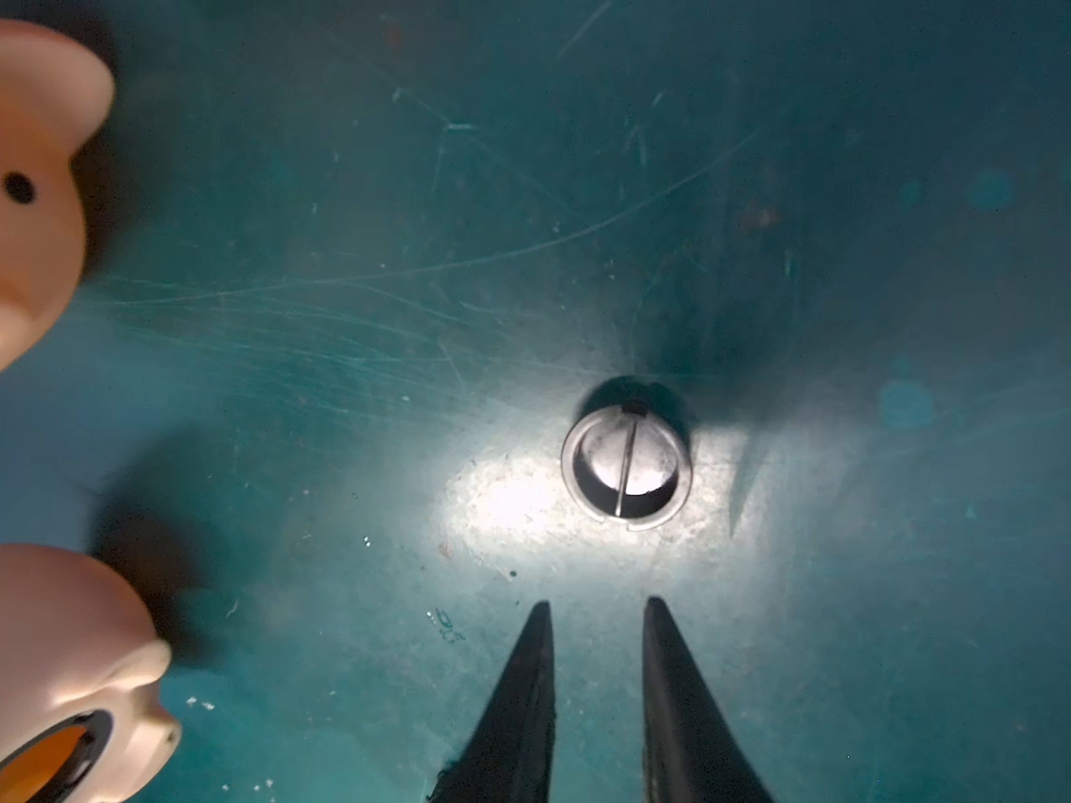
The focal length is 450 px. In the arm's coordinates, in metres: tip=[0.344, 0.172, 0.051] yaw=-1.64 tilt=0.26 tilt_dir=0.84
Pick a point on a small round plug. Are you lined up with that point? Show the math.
Small round plug: pixel (626, 456)
Going straight down, the gripper lands at: (617, 523)
Offset right in the picture ≈ 0.002 m
Offset up in the picture ≈ 0.020 m
Picture right, in the arm's axes = (cos(yaw), sin(yaw)) = (cos(-1.64), sin(-1.64)) = (-0.069, -0.998)
Picture up, in the arm's axes = (-sin(yaw), cos(yaw)) = (0.998, -0.069)
Move = offset right × picture right + offset up × picture up = 0.002 × (-0.069, -0.998) + 0.020 × (0.998, -0.069) = (0.020, -0.003) m
New position = tip + move = (0.344, 0.172) + (0.020, -0.003) = (0.364, 0.169) m
Length of the move = √(0.020² + (-0.003)²) = 0.02022 m
Lined up (within 0.02 m)? 0.02022 ≥ 0.02, so no
